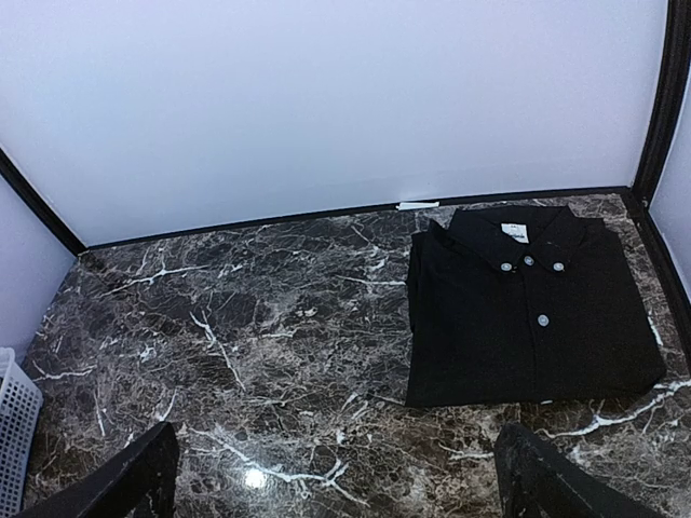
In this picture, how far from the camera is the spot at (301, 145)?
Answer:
511 mm.
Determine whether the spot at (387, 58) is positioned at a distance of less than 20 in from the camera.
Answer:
Yep.
